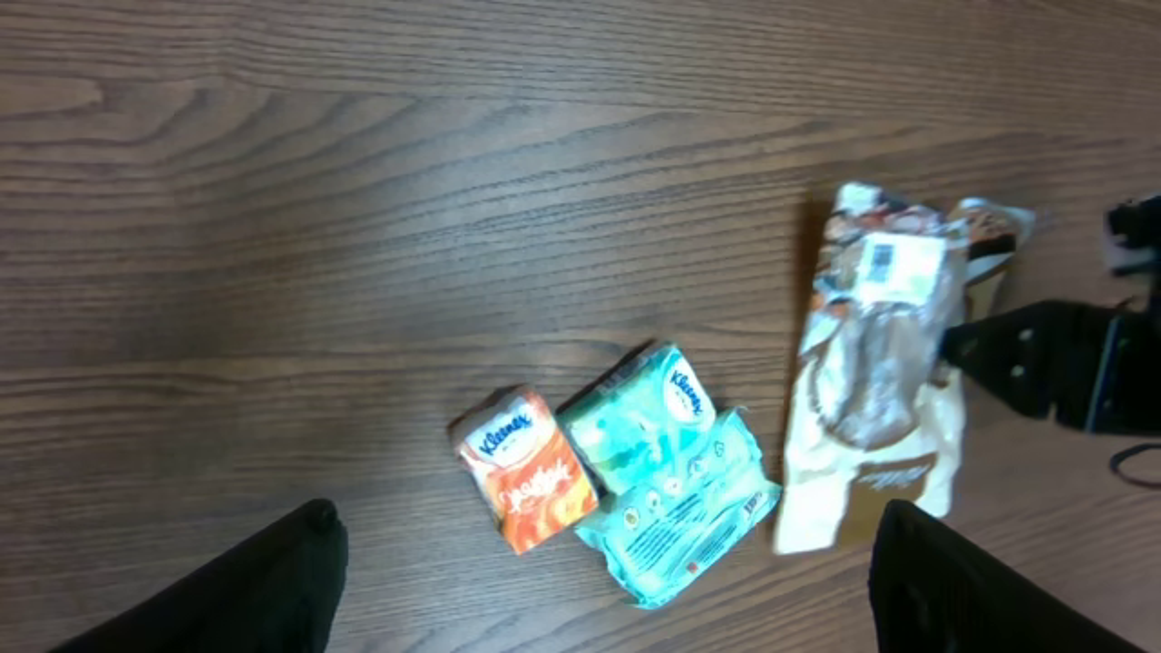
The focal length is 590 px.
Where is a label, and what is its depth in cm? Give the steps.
Position in the image: (900, 262)
Edge pixels: (897, 301), (903, 234)
Span in the image = sqrt((903 - 897)^2 + (301 - 234)^2) = 67 px
Actual span ≈ 4.0 cm
Distance = focal length * actual span / span in the image = 590 * 4.0 / 67 = 35.2 cm
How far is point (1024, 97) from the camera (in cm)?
40.3
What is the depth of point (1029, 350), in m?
0.329
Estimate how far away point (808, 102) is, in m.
0.354
